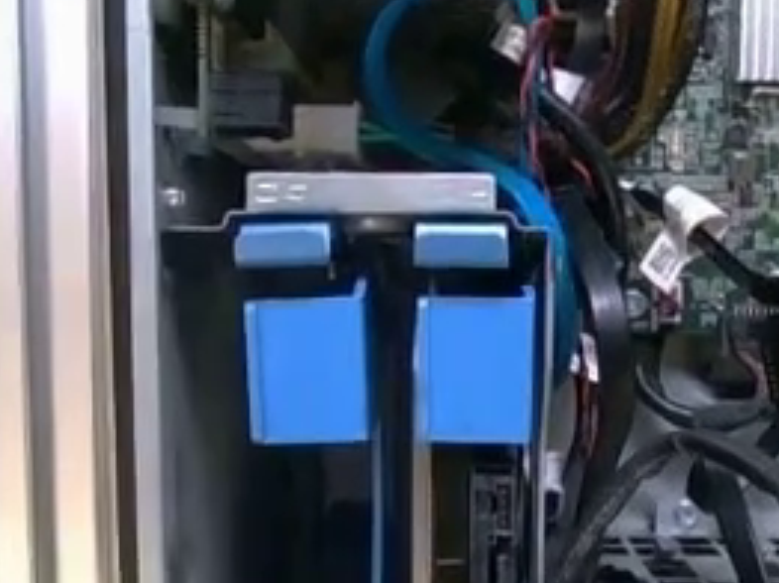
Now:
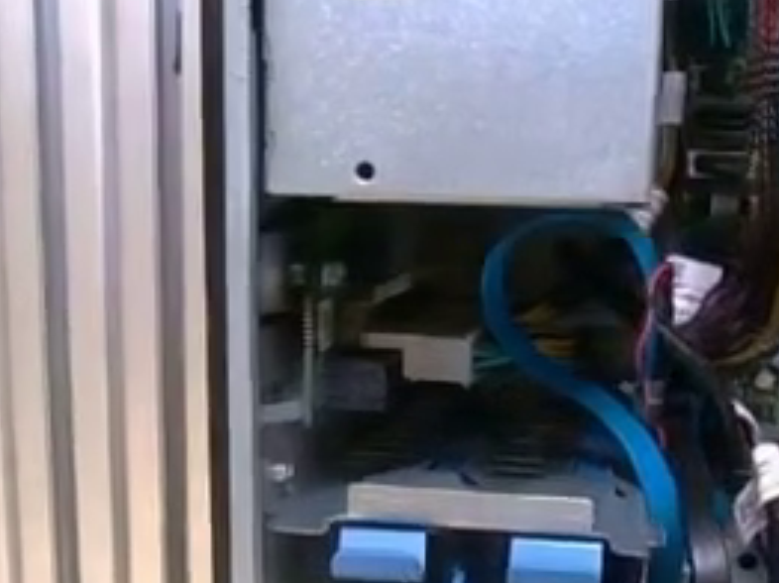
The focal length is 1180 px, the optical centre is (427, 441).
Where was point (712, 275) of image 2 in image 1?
[582, 81]
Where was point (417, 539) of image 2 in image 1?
[320, 229]
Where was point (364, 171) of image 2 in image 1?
out of view
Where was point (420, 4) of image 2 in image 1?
out of view
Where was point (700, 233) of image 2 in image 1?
[567, 55]
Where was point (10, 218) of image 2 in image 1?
out of view
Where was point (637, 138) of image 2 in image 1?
out of view
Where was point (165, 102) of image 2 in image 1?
out of view
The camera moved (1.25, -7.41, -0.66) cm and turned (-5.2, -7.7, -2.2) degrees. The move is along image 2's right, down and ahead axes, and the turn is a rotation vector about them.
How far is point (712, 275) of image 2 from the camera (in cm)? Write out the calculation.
In image 1: (582, 81)
Lens distortion: small
With the camera's turn undone = (582, 81) rotated by (5.2, 7.7, 2.2) degrees = (772, -42)
Disparity in y = -42 - 275 = -317 px
Pixels from centre = -42 - 441 = -483 px
Depth = (focal length * move down - pixels from centre * move ahead) / disparity = (1180 * (-7.41) - (-483) * (-0.66)) / (-317) = (-8743.8 - 318.78) / (-317) = -9062.58 / (-317) = 28.6 cm
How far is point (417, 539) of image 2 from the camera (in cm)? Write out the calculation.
In image 1: (320, 229)
Lens distortion: small
With the camera's turn undone = (320, 229) rotated by (5.2, 7.7, 2.2) degrees = (489, 116)
Disparity in y = 116 - 539 = -423 px
Pixels from centre = 116 - 441 = -325 px
Depth = (focal length * move down - pixels from centre * move ahead) / disparity = (1180 * (-7.41) - (-325) * (-0.66)) / (-423) = (-8743.8 - 214.5) / (-423) = -8958.3 / (-423) = 21.2 cm
